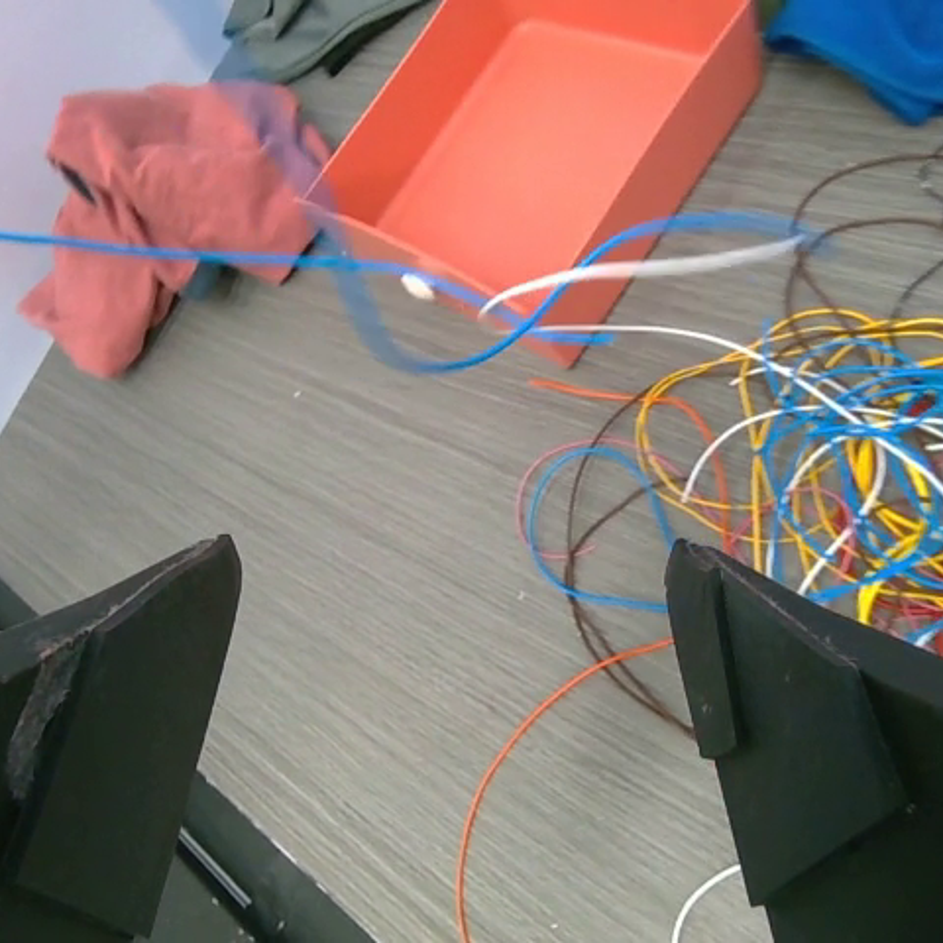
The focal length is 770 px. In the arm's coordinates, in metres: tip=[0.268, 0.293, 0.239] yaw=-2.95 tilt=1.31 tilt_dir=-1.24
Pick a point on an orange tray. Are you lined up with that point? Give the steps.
Orange tray: at (539, 126)
Where the gripper would land if lowered vertically: (684, 692)
Error right in the image ≈ -0.048 m
Error up in the image ≈ 0.330 m
Image right, in the arm's axes = (cos(yaw), sin(yaw)) = (cos(-2.95), sin(-2.95)) = (-0.982, -0.190)
Image up, in the arm's axes = (-sin(yaw), cos(yaw)) = (0.190, -0.982)
Move = error right × image right + error up × image up = -0.048 × (-0.982, -0.190) + 0.330 × (0.190, -0.982) = (0.110, -0.315) m
New position = tip + move = (0.268, 0.293) + (0.110, -0.315) = (0.378, -0.022) m
Length of the move = √(0.110² + (-0.315)²) = 0.334 m
Lined up (within 0.02 m)? 0.334 ≥ 0.02, so no
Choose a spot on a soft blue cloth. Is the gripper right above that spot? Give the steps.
Soft blue cloth: at (916, 50)
Where the gripper would land if lowered vertically: (684, 692)
Error right in the image ≈ 0.140 m
Error up in the image ≈ 0.267 m
Image right, in the arm's axes = (cos(yaw), sin(yaw)) = (cos(-2.95), sin(-2.95)) = (-0.982, -0.190)
Image up, in the arm's axes = (-sin(yaw), cos(yaw)) = (0.190, -0.982)
Move = error right × image right + error up × image up = 0.140 × (-0.982, -0.190) + 0.267 × (0.190, -0.982) = (-0.087, -0.289) m
New position = tip + move = (0.268, 0.293) + (-0.087, -0.289) = (0.181, 0.004) m
Length of the move = √((-0.087)² + (-0.289)²) = 0.302 m
Lined up (within 0.02 m)? 0.302 ≥ 0.02, so no
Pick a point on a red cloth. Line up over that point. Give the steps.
Red cloth: at (185, 167)
Where the gripper would land if lowered vertically: (684, 692)
Error right in the image ≈ -0.257 m
Error up in the image ≈ 0.321 m
Image right, in the arm's axes = (cos(yaw), sin(yaw)) = (cos(-2.95), sin(-2.95)) = (-0.982, -0.190)
Image up, in the arm's axes = (-sin(yaw), cos(yaw)) = (0.190, -0.982)
Move = error right × image right + error up × image up = -0.257 × (-0.982, -0.190) + 0.321 × (0.190, -0.982) = (0.313, -0.266) m
New position = tip + move = (0.268, 0.293) + (0.313, -0.266) = (0.581, 0.027) m
Length of the move = √(0.313² + (-0.266)²) = 0.411 m
Already lined up (within 0.02 m)? 0.411 ≥ 0.02, so no
